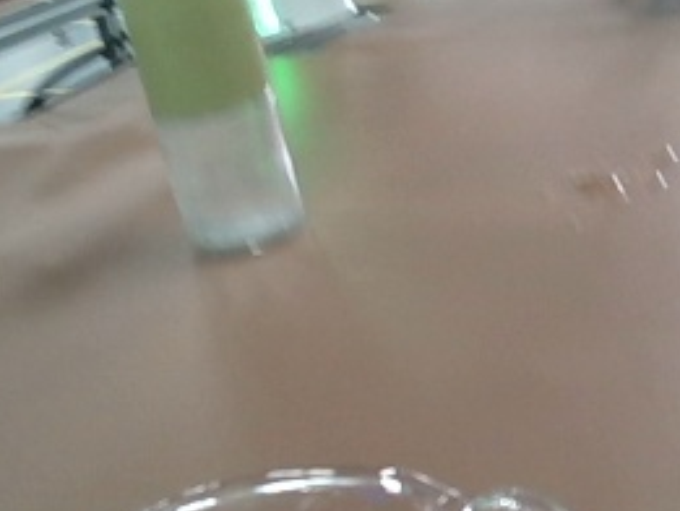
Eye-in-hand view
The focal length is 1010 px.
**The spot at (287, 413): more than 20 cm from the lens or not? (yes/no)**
Yes

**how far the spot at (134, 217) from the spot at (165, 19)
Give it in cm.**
Looks like 17.8 cm.

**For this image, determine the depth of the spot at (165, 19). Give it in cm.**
The spot at (165, 19) sits about 55.6 cm away.

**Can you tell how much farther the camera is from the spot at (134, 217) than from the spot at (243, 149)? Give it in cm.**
10.9 cm, approximately.

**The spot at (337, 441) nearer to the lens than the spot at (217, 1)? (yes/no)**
Yes

